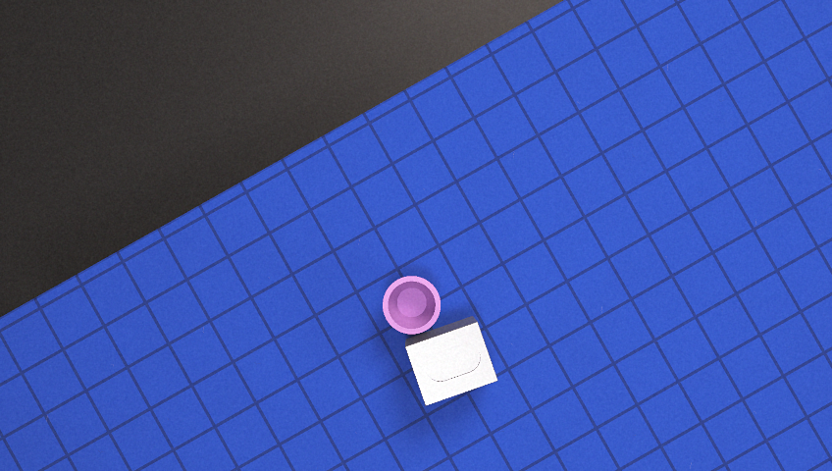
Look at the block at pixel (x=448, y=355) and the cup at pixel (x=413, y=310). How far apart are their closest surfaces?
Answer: 0.5 centimetres
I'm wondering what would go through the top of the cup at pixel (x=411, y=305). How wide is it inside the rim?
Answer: 3.9 centimetres
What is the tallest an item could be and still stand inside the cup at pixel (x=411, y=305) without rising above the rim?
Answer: 3.4 centimetres
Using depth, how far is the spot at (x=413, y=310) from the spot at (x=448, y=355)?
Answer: 6.5 centimetres
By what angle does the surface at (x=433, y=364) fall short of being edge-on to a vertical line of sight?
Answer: 90°
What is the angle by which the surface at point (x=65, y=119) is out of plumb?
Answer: 90°
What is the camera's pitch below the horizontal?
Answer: 89°
